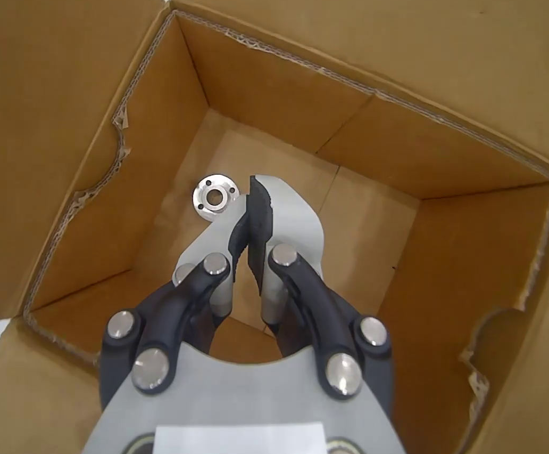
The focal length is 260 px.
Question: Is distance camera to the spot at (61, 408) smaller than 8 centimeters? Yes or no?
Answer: No

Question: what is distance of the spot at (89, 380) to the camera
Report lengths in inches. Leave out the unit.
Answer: 5.7

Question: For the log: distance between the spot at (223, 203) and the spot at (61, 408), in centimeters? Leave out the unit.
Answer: 20.7

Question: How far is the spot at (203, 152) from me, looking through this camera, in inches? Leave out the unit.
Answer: 11.9

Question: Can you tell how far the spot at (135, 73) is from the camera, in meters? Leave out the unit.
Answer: 0.146

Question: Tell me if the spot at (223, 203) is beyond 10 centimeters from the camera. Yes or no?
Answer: Yes

